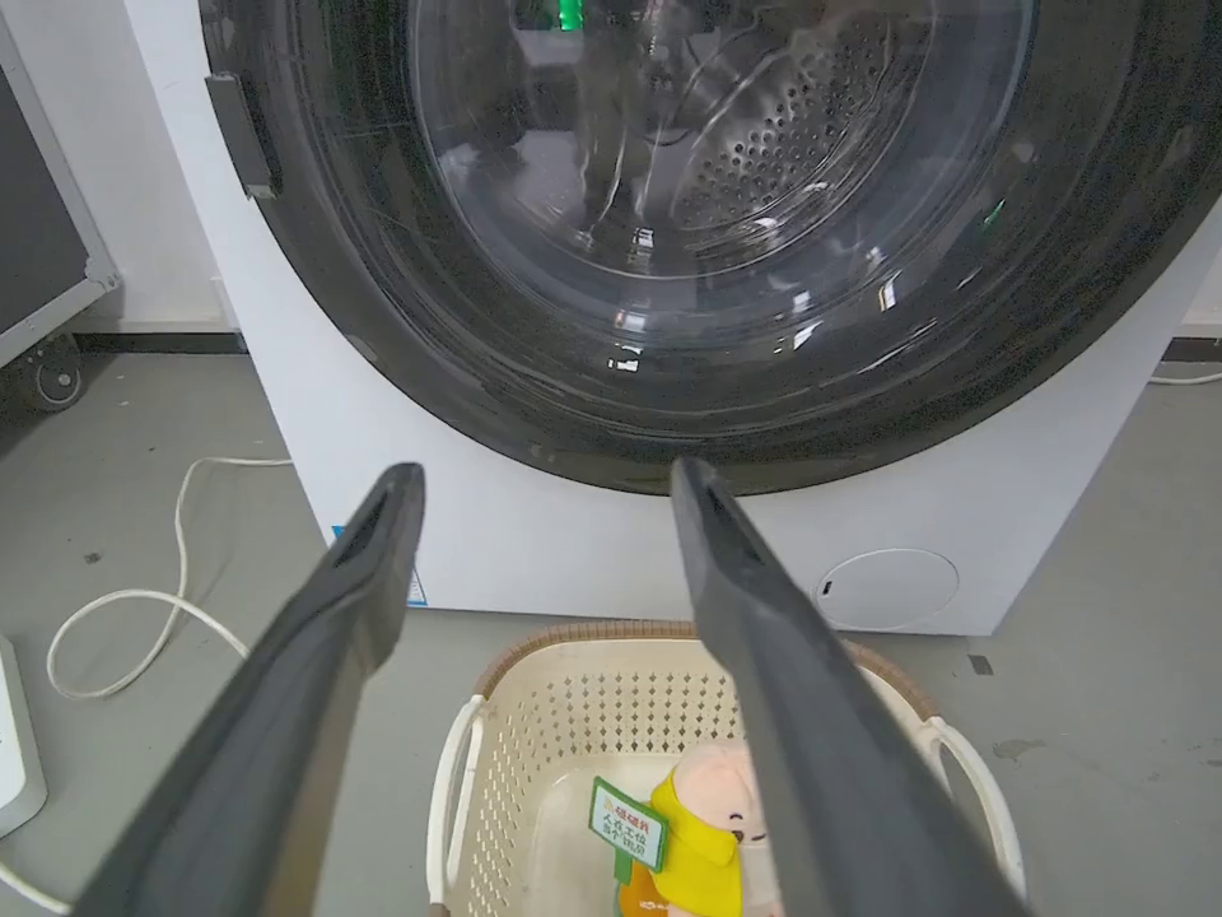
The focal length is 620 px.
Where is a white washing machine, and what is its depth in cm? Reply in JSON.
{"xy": [793, 240], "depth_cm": 39.0}
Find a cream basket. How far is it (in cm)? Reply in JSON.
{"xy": [601, 696], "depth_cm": 47.0}
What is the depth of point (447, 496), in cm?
50.8
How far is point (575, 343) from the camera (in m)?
0.40
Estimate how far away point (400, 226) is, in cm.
35.5
